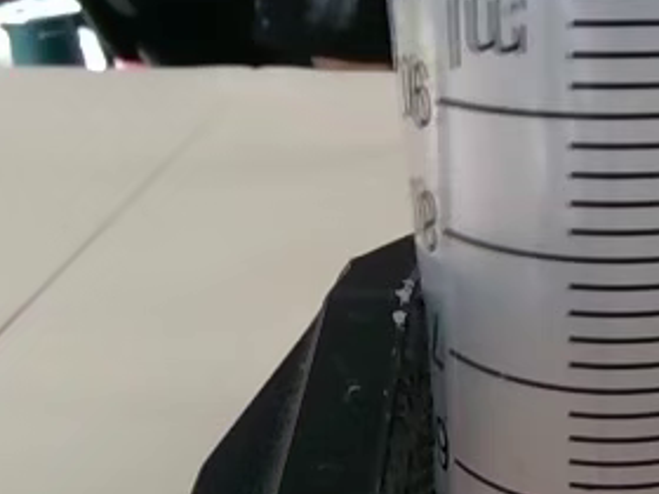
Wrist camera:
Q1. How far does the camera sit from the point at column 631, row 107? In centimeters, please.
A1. 6.1

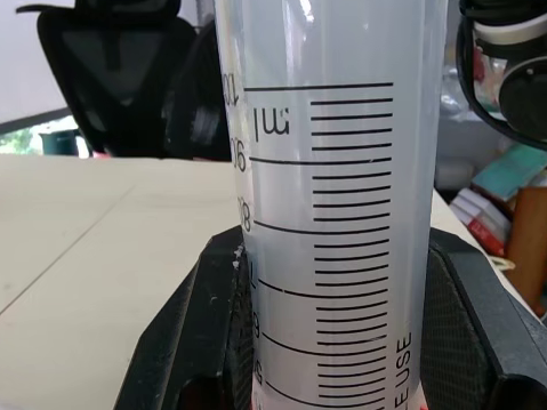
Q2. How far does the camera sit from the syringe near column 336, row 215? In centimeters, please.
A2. 6.8

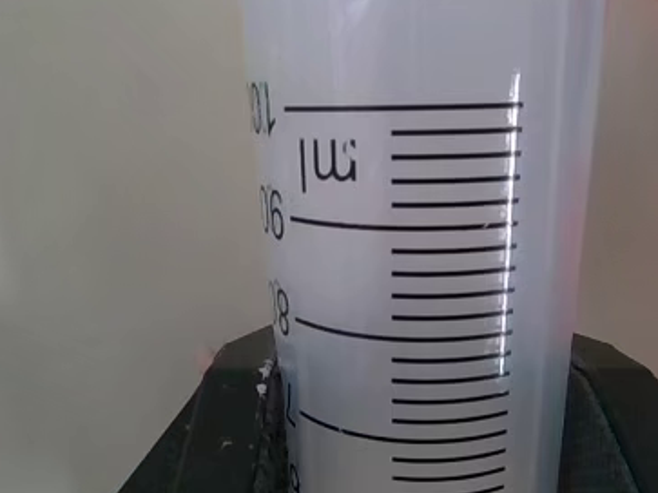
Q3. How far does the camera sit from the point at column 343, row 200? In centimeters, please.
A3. 7.1

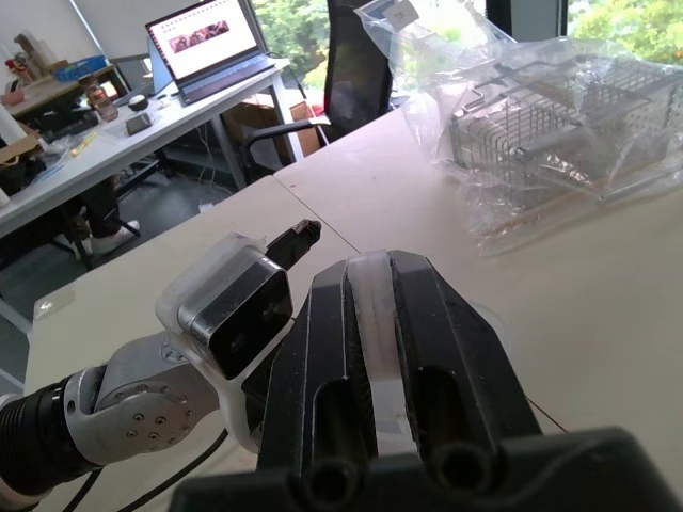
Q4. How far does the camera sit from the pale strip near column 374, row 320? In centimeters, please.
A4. 8.3

